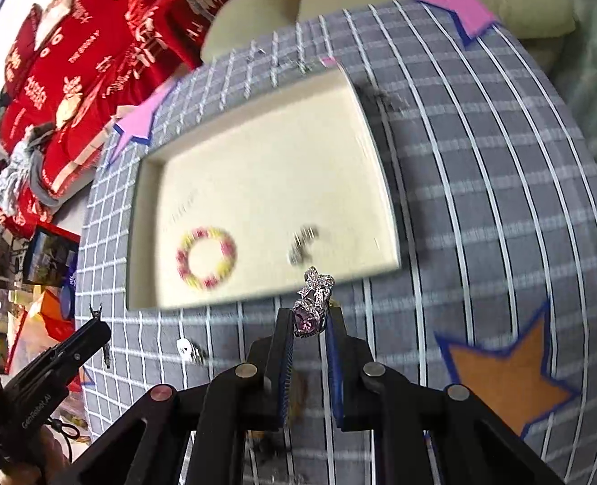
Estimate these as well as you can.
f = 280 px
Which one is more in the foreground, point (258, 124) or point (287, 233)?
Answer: point (287, 233)
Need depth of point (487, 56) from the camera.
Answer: 21.4 cm
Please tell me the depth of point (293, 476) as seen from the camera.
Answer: 19.0 cm
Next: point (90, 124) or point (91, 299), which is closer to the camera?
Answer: point (91, 299)
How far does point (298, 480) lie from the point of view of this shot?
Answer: 18.7 cm
